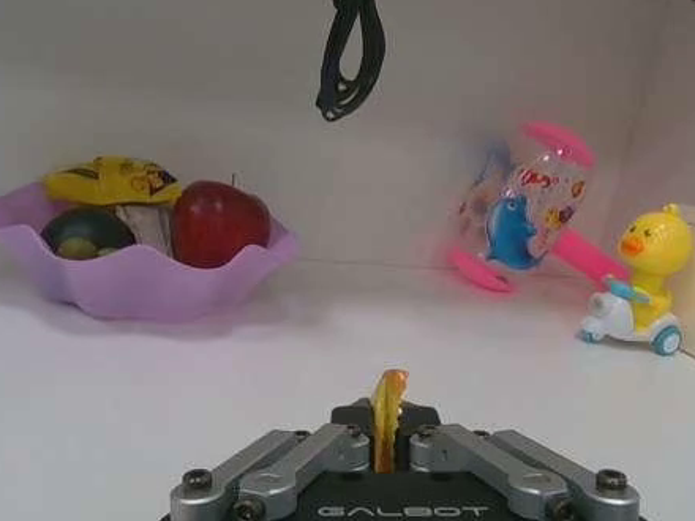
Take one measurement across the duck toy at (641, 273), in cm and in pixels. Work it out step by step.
Actual size ≈ 10.9 cm
Opposite edges: (630, 339), (653, 212)
Apparent size = √((653 - 630)² + (339 - 212)²) = 129 px
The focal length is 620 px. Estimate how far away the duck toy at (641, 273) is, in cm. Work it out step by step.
Distance = focal length × actual size / apparent size = 620 × 10.9 / 129 = 52.4 cm
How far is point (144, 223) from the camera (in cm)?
45.4
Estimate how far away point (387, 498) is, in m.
0.13
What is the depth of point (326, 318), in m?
0.48
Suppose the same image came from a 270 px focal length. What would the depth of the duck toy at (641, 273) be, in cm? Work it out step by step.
Distance = focal length × actual size / apparent size = 270 × 10.9 / 129 = 22.8 cm
